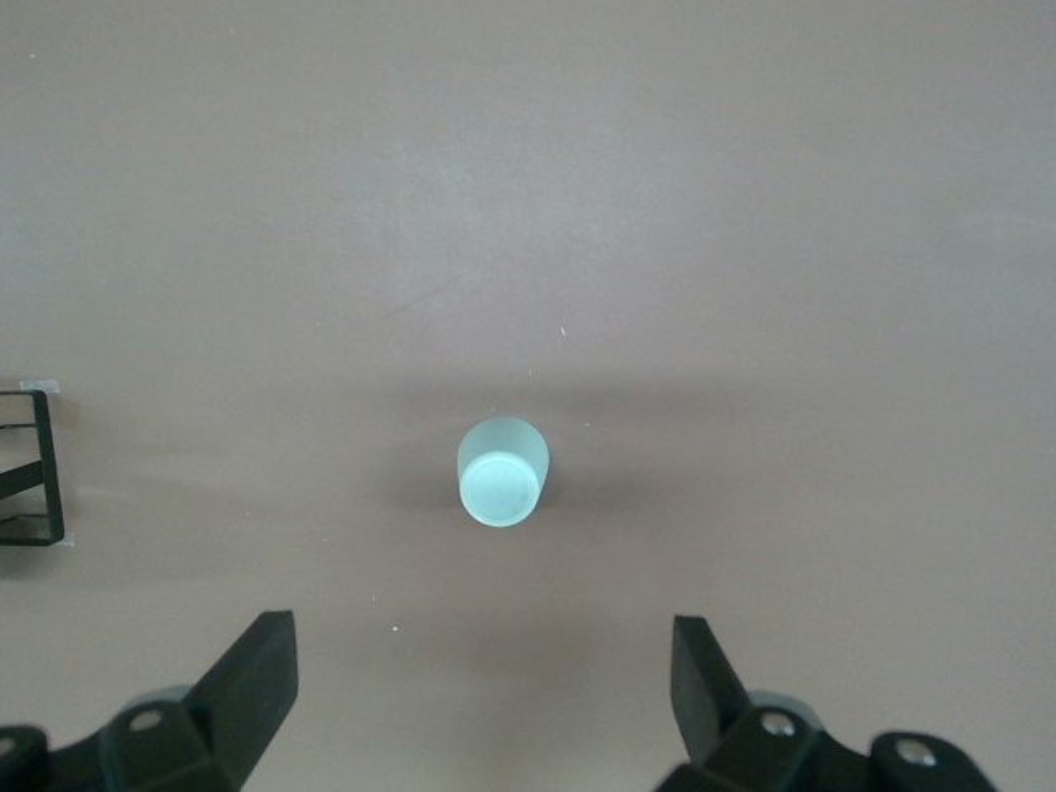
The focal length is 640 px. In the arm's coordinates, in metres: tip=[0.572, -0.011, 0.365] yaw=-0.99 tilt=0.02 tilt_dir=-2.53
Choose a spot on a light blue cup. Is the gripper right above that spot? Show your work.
Light blue cup: at (504, 454)
Going straight down, the gripper lands at: (514, 408)
Offset right in the picture ≈ -0.005 m
Offset up in the picture ≈ -0.019 m
Picture right, in the arm's axes = (cos(yaw), sin(yaw)) = (cos(-0.99), sin(-0.99)) = (0.549, -0.836)
Picture up, in the arm's axes = (-sin(yaw), cos(yaw)) = (0.836, 0.549)
Move = offset right × picture right + offset up × picture up = -0.005 × (0.549, -0.836) + (-0.019) × (0.836, 0.549) = (-0.019, -0.006) m
Goal = tip + move = (0.572, -0.011) + (-0.019, -0.006) = (0.553, -0.017) m
Length of the move = √((-0.019)² + (-0.006)²) = 0.01992 m
Lined up (within 0.02 m)? 0.01992 < 0.02, so yes
